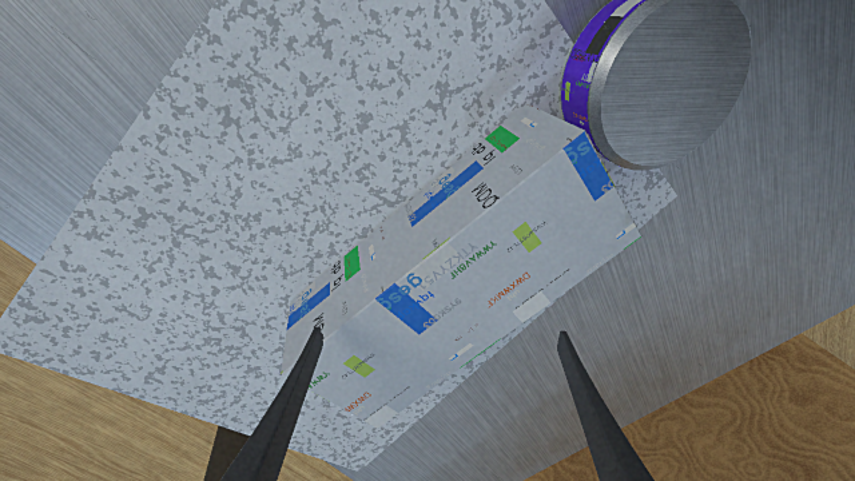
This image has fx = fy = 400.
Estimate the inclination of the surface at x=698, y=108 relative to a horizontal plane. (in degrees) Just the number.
0

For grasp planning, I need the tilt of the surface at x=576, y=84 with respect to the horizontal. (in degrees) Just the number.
90

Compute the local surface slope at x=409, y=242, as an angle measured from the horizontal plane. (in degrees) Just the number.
90

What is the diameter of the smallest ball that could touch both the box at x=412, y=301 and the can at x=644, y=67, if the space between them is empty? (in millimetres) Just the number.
11

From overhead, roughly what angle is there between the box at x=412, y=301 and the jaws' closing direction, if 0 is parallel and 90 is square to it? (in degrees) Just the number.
38

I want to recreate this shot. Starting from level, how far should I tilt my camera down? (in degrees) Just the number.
58

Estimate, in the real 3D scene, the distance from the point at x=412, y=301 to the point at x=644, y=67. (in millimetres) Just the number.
150

